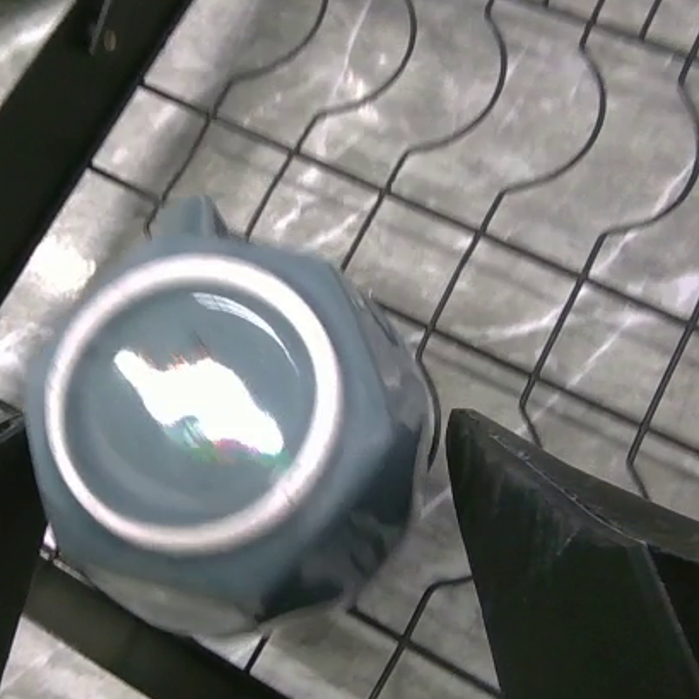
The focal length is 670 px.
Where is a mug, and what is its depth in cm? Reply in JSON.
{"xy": [233, 417], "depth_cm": 10.9}
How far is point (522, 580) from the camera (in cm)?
10.5
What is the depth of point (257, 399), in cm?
10.9
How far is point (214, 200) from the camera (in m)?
0.26
